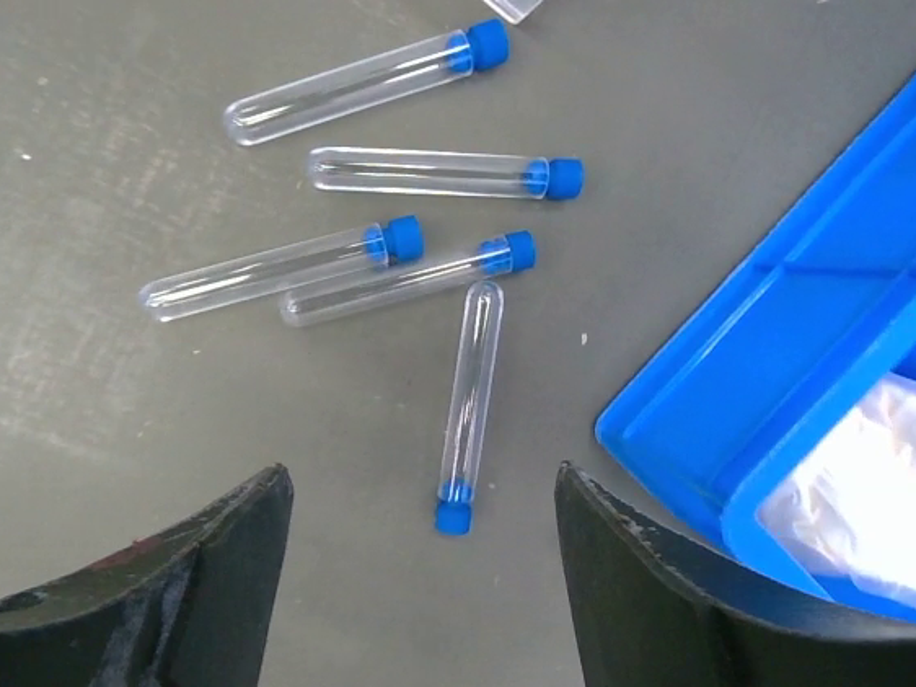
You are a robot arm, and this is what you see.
Which way should I push the blue cap at (x=566, y=170) to get it closer to the blue-capped test tube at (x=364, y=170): right or left, from the camera's view?
=> left
If the picture were rotated 90 degrees to the left, would the blue cap at (x=566, y=170) sit above or below the blue-capped test tube?
=> above
